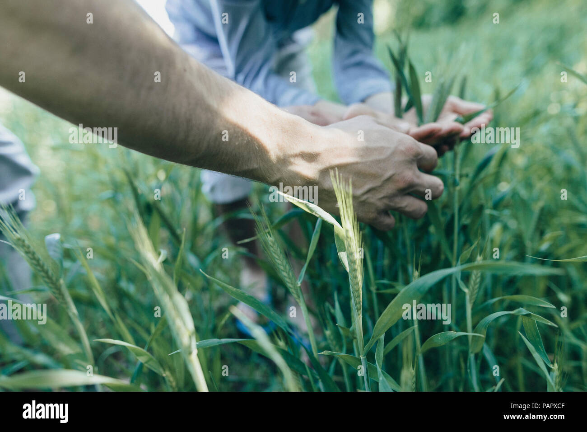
[request] Camera-to-green leaf located at x=440, y=275 range?
[reply] ~19.1 inches
